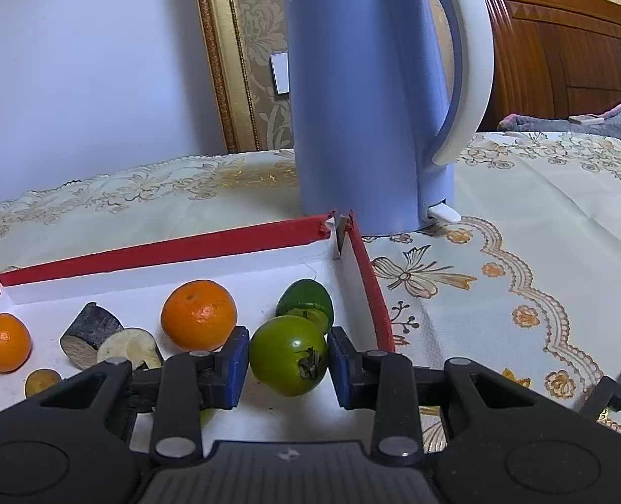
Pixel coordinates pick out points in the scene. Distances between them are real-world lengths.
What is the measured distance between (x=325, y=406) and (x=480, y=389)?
0.357ft

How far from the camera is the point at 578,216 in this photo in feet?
0.956

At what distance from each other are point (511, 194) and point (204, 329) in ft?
1.034

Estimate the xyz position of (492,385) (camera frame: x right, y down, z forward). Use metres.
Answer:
(0.043, 0.031, 0.077)

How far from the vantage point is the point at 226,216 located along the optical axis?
38.1cm

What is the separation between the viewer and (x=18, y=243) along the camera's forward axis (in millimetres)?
407

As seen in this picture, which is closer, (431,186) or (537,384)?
(537,384)

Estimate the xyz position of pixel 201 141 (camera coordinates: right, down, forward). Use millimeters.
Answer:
(-268, -273, 884)

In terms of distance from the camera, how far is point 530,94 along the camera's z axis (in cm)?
78.5

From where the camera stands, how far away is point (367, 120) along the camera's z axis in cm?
26.7

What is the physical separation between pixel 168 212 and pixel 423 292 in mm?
300

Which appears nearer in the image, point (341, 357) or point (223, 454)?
point (223, 454)

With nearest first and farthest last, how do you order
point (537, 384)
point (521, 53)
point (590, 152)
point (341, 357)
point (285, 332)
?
point (341, 357) → point (285, 332) → point (537, 384) → point (590, 152) → point (521, 53)

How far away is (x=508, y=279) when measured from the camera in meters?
0.236

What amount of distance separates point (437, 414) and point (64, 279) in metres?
0.293

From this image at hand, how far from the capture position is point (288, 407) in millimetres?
176

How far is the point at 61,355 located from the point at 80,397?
0.192m

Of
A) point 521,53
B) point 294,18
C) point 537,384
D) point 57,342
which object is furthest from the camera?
point 521,53

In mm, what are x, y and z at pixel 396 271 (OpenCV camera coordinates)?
(61, 14, 264)

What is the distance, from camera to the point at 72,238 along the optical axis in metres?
0.389

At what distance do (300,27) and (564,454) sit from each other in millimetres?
302

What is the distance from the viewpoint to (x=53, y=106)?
2.470ft

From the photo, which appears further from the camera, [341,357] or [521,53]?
[521,53]
